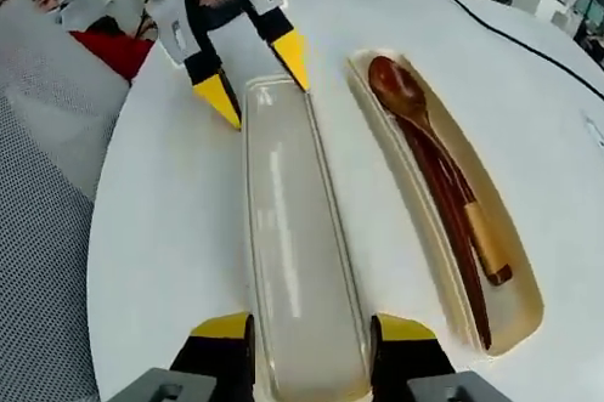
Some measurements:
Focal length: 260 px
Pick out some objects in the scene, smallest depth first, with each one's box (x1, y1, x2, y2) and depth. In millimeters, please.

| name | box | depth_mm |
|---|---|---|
| beige utensil box | [348, 50, 544, 356] | 96 |
| brown wooden chopsticks | [396, 117, 492, 350] | 139 |

